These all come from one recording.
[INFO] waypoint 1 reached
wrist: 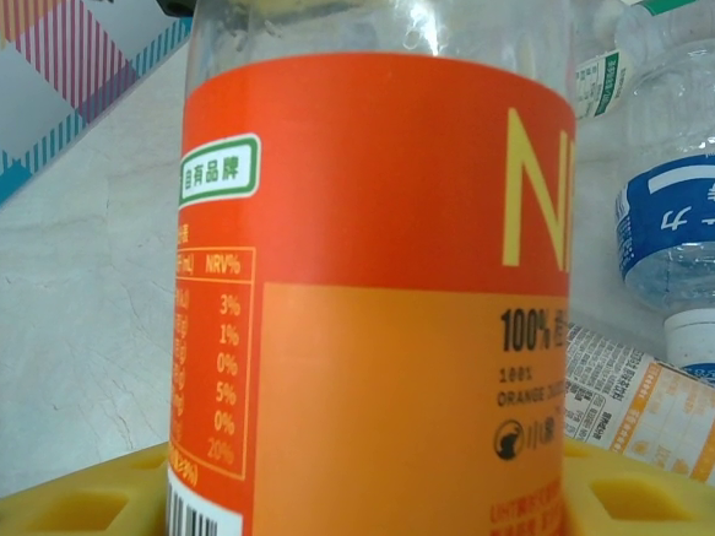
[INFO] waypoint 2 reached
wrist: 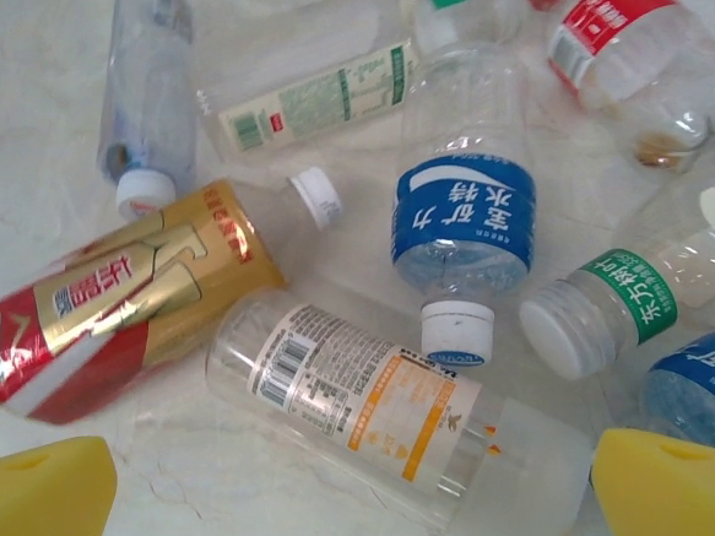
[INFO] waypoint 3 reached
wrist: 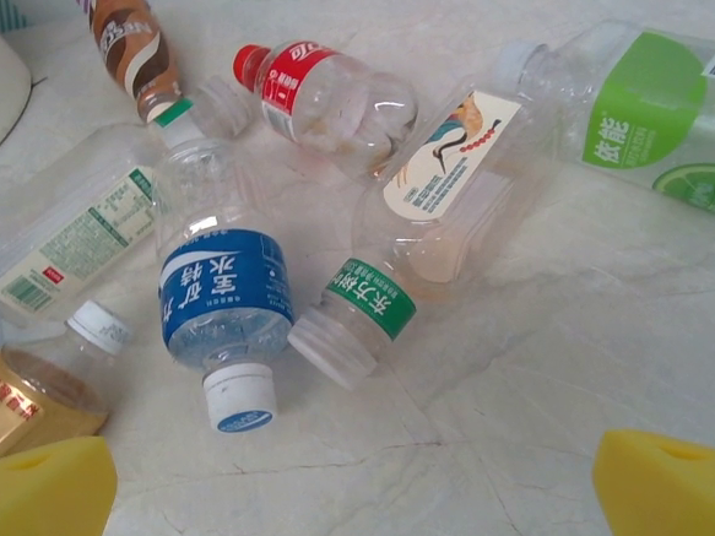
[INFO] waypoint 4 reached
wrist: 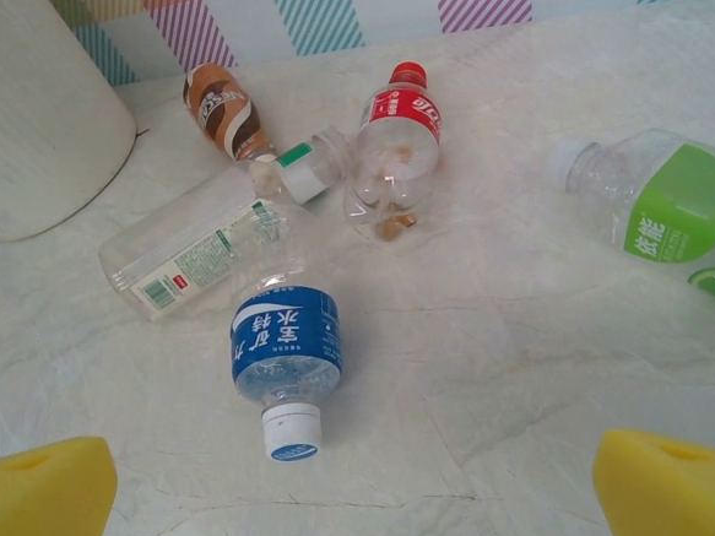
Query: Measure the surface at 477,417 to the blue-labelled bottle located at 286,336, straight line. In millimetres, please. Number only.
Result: 113
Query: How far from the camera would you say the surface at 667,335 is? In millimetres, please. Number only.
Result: 258
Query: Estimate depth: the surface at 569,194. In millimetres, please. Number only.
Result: 306
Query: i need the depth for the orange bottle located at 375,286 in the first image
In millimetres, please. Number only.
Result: 49
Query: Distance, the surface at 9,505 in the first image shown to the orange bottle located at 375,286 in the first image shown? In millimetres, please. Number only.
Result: 60
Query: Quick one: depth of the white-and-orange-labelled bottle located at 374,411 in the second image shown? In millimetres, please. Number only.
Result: 177
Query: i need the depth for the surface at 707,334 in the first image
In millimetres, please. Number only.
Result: 182
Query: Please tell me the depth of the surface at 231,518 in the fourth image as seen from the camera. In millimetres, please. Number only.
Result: 270
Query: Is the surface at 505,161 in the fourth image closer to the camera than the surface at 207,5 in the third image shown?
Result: yep
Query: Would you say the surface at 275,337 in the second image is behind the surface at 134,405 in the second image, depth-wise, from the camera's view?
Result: nope
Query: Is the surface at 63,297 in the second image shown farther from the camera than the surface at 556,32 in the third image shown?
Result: nope
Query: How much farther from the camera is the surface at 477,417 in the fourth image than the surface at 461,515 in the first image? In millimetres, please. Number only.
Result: 213
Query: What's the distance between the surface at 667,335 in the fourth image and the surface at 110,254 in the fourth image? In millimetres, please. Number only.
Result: 354
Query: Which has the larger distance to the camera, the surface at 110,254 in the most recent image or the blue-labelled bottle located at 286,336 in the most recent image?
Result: surface at 110,254 in the most recent image
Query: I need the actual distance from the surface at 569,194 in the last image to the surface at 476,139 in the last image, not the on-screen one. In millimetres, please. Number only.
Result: 106
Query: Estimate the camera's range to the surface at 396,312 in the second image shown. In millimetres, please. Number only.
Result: 254
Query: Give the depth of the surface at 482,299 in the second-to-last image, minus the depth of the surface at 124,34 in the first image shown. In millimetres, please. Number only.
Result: -316
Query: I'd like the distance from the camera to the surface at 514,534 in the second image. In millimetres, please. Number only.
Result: 161
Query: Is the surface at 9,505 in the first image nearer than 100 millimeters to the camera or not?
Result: yep
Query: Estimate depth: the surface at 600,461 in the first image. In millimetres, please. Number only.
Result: 75
